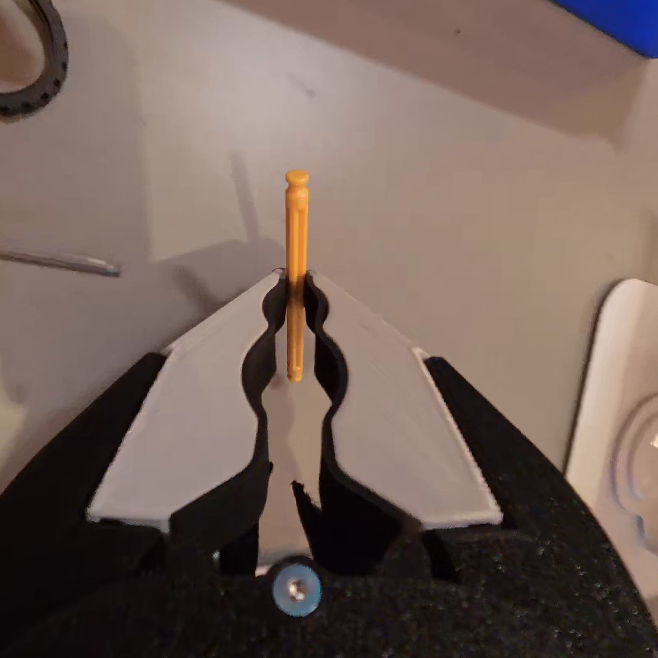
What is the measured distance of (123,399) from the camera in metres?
0.08

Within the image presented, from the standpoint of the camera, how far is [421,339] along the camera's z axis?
21.1cm

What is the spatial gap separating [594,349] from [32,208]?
0.30 m

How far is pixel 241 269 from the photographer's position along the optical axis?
163mm

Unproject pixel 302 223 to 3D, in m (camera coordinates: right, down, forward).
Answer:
(-0.008, -0.029, 0.117)

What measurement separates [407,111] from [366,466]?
0.17 meters

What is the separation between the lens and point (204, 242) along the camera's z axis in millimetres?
155

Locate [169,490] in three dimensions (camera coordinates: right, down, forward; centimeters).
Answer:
(-2.5, 2.5, 6.6)

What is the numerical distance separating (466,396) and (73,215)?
13.1 centimetres

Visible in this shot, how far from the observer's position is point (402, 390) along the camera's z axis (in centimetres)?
8.8

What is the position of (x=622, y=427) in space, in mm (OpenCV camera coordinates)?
(194, 65, 298)

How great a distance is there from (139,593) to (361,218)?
0.530 ft

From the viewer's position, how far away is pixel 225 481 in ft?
0.22

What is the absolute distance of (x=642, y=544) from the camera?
0.33 m

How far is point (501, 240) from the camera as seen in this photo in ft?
0.75

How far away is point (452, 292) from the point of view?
21.6 cm

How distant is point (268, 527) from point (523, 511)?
142 mm
